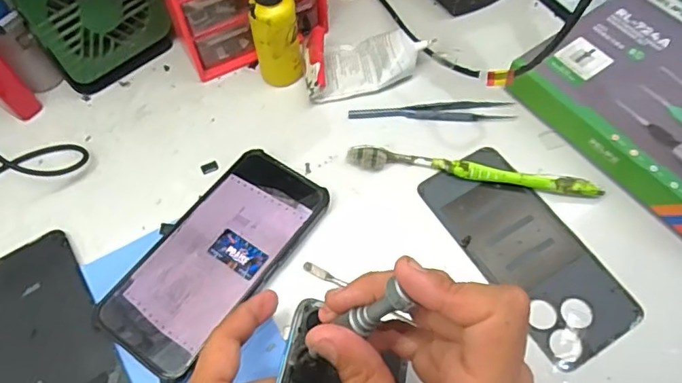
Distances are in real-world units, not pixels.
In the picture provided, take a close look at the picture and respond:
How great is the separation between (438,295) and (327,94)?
269mm

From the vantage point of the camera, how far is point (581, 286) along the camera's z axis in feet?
1.195

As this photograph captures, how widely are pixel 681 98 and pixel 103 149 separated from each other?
449 mm

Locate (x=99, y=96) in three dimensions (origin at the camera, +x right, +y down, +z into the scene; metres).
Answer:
(-0.207, -0.081, 0.462)

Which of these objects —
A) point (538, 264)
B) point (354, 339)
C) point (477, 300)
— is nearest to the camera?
point (477, 300)

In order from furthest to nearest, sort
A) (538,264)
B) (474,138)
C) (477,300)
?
(474,138) > (538,264) > (477,300)

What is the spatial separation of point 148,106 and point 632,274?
1.296ft

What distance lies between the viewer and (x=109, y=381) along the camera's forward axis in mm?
332

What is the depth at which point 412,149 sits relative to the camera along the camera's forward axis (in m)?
0.426

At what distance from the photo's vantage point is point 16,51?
43.1 centimetres

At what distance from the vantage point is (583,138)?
1.333 ft

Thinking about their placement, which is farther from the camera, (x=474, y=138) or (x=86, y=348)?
(x=474, y=138)

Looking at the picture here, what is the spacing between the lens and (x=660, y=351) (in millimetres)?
343

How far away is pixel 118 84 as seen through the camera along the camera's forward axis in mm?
469

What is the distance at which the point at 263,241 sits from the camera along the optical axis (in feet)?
1.221

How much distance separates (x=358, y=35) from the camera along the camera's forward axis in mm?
492

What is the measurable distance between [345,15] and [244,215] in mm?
235

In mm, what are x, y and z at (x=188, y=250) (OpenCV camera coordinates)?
(-104, 40, 369)

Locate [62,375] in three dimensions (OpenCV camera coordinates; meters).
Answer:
(-0.173, 0.114, 0.334)

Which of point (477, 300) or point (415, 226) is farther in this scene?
point (415, 226)

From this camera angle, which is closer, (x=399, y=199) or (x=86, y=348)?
(x=86, y=348)

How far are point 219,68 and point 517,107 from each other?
25.5 centimetres

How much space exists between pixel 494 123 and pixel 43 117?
1.229ft
